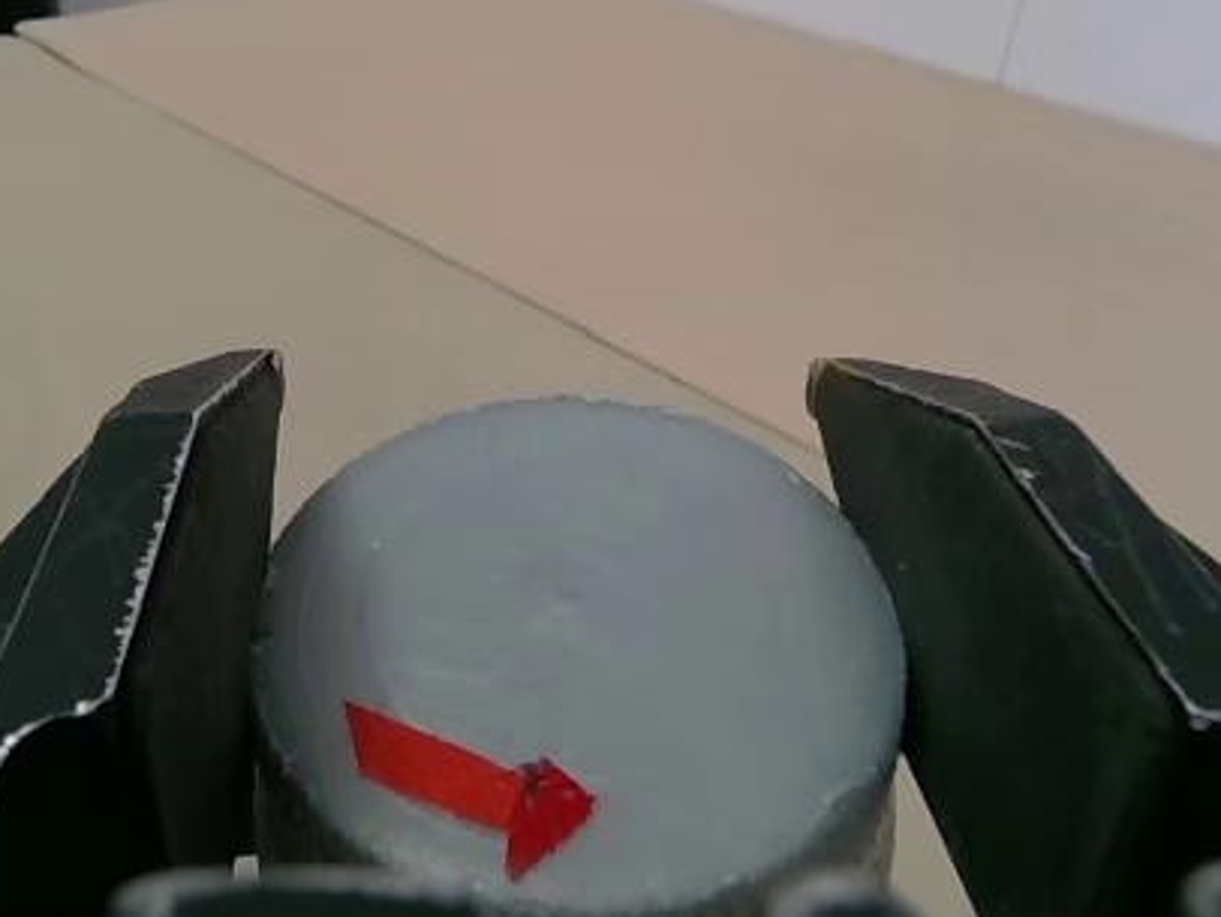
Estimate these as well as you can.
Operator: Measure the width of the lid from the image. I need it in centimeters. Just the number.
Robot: 4
